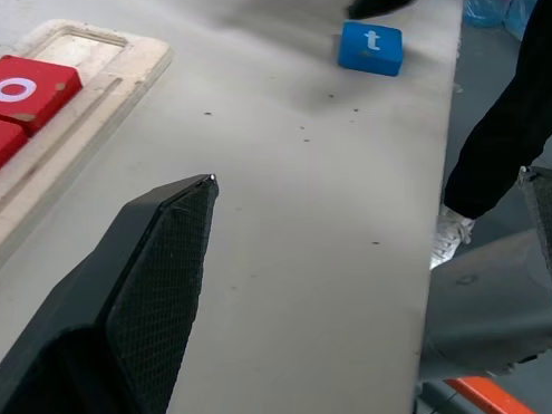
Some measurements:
Question: What would you say the width of the blue letter block seen at (371, 49) is? Round it. Tell me briefly.
Answer: I'd say 3cm.

Question: Depth reading at the blue letter block seen at (371, 49)? Round it. Tell me briefly.
Answer: Close to 21cm.

